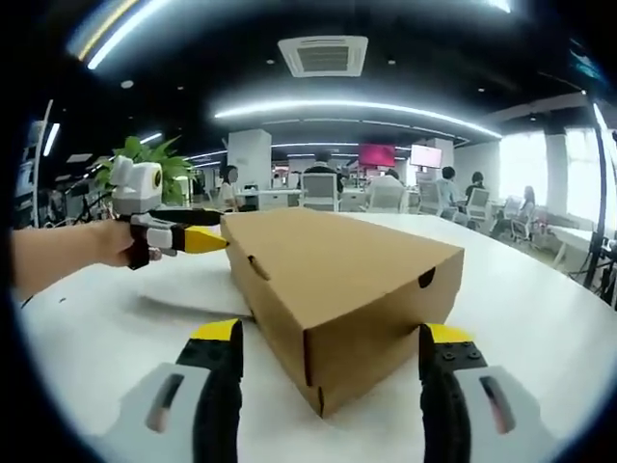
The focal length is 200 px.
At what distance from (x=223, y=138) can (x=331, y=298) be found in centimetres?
552.5

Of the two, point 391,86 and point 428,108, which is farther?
point 428,108

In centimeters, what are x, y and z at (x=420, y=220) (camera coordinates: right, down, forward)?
(42.3, -6.5, 82.0)

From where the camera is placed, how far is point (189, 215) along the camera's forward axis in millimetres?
261

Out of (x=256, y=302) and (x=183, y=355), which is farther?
(x=256, y=302)

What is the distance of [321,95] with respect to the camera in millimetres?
2965

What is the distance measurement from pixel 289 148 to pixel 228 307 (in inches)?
205.95

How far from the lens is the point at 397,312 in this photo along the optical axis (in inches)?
3.68

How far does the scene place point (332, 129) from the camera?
15.506ft

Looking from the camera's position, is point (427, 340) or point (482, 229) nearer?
point (427, 340)

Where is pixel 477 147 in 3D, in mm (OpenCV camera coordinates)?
(4273, -2459, 4062)

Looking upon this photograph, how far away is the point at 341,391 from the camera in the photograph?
9.1cm

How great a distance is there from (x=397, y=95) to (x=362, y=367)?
3.913 meters

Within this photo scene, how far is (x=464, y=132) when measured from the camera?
3898mm

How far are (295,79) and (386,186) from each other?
213.1 cm

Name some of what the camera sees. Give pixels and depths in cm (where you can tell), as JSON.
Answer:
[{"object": "white bench", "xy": [541, 318]}, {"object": "closed shoe box", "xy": [337, 289], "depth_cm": 8.9}]

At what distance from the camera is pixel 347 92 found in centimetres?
283.2

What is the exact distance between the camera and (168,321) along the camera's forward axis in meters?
0.172
